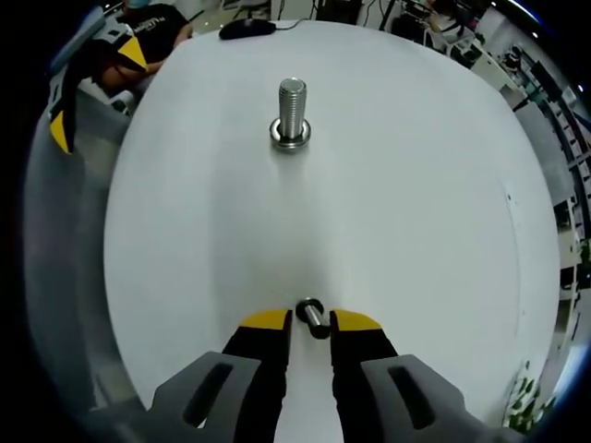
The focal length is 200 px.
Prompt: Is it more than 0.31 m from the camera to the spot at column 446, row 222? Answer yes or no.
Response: No

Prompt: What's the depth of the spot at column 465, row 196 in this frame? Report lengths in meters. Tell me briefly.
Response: Estimated at 0.177 m.

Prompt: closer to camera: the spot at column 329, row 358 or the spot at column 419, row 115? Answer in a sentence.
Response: It's the spot at column 329, row 358.

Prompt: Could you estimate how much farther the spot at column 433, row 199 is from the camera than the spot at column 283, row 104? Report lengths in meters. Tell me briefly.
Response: By about 0.051 m.

